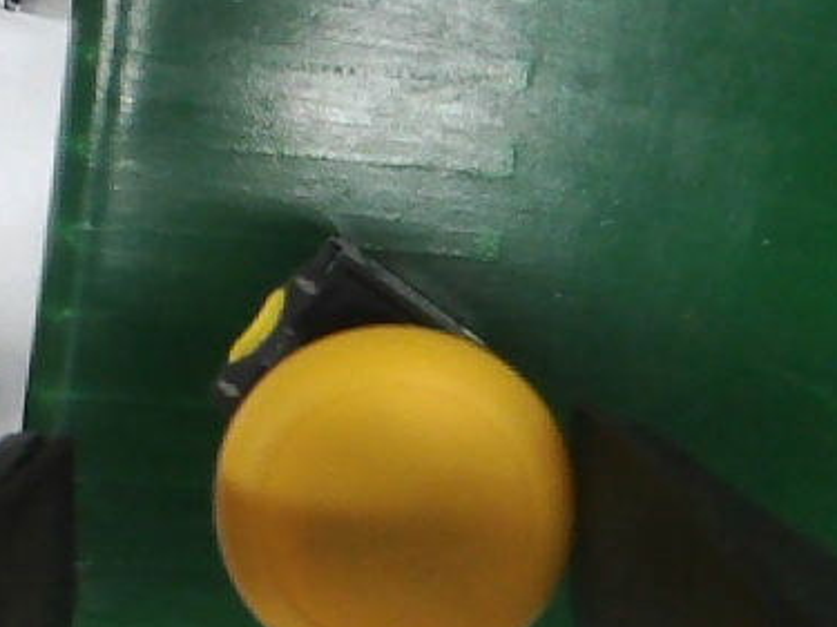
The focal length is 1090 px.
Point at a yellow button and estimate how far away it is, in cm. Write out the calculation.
Position in the image: (396, 485)
Edge pixels: (217, 503), (570, 503)
Apparent size = 570 − 217 = 353 px
Real size ≈ 4.0 cm
Depth = focal length × real size / apparent size = 1090 × 4.0 / 353 = 12.4 cm
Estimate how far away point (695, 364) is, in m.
0.197
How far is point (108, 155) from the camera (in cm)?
18.3
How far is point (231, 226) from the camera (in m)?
0.186
